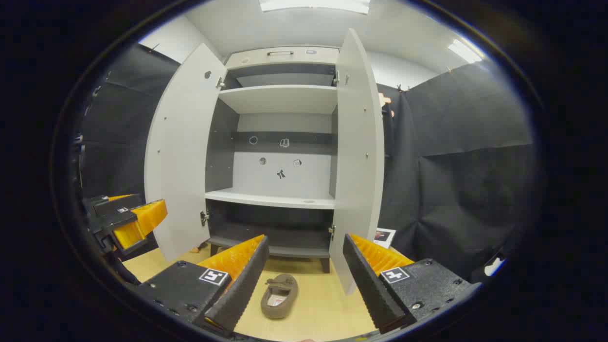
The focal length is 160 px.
Prompt: The spot at pixel (268,272) to the spot at pixel (216,179), how far (inches)? A rough figure will do.
Response: 18 in.

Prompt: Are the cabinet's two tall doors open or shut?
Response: Both are open.

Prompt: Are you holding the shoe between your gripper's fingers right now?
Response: No, it's on the floor.

Prompt: What's nearer the camera in this picture, the spot at pixel (216,179) or the spot at pixel (242,248)?
Response: The spot at pixel (242,248).

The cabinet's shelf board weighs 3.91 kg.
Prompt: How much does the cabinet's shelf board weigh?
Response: 3.91 kg

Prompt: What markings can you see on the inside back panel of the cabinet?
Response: There are a few small dark shapes scattered across the panel.

Prompt: Are the camera and the white shoe cabinet at (277,100) more than 10 in apart? (yes/no)
Response: Yes.

Prompt: how far is the white shoe cabinet at (277,100) from the spot at pixel (382,215) in real life
Use inches. A rough figure will do.
Response: 41 in.

